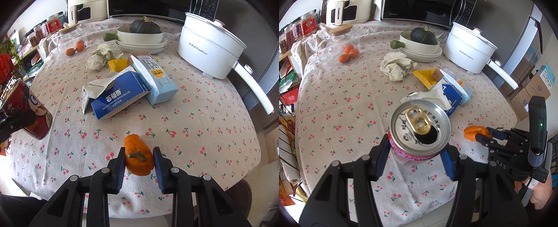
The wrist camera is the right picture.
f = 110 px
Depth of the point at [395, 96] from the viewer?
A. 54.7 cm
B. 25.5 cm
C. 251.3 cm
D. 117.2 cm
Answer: B.
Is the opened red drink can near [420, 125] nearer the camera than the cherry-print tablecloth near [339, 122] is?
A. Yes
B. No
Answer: A.
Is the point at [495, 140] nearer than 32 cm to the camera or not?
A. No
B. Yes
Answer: B.
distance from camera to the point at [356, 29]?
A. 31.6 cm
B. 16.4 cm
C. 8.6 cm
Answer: A.
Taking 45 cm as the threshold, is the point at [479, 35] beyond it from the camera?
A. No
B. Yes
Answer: A.
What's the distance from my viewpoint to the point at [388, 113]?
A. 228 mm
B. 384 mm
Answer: A.
